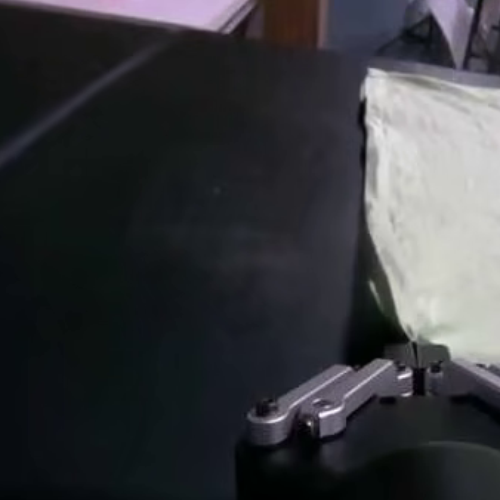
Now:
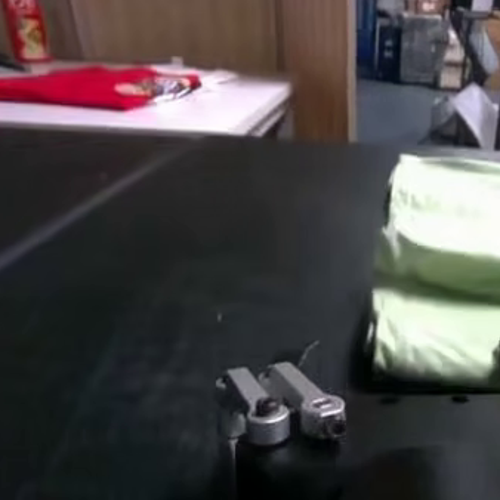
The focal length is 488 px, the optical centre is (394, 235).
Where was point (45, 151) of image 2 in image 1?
[31, 33]
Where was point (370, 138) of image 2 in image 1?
[341, 34]
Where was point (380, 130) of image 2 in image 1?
[352, 26]
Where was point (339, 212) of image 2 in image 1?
[308, 116]
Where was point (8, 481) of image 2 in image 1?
[91, 282]
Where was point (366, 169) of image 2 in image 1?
[332, 77]
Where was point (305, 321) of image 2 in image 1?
[280, 200]
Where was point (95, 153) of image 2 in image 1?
[81, 39]
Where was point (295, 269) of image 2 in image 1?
[272, 161]
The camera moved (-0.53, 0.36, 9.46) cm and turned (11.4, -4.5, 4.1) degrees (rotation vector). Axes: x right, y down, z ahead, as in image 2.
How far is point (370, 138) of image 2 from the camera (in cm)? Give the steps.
In image 1: (341, 34)
Lens distortion: small
Without the rotation = (341, 34) rotated by (-11.4, 4.5, -4.1) degrees = (372, 144)
Parallax in y = 144 - 138 = 6 px, too small to triangulate
Depth by eye: about 379.2 cm
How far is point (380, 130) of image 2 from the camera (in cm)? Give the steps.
In image 1: (352, 26)
Lens distortion: small
Without the rotation = (352, 26) rotated by (-11.4, 4.5, -4.1) degrees = (381, 136)
Parallax in y = 136 - 130 = 6 px, too small to triangulate
Depth by eye: about 400.4 cm
